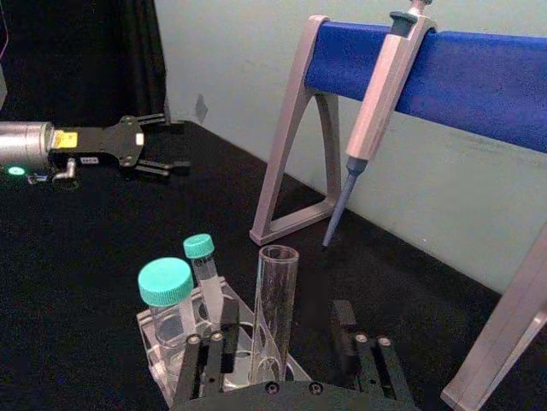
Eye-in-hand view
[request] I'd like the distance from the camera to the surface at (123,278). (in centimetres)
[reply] 38.9
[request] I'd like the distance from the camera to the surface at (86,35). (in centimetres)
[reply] 83.8
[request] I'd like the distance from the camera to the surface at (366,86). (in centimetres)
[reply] 31.5
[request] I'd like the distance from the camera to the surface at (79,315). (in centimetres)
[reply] 34.2
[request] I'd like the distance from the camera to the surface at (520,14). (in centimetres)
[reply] 30.6
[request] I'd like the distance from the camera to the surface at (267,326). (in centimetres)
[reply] 15.9
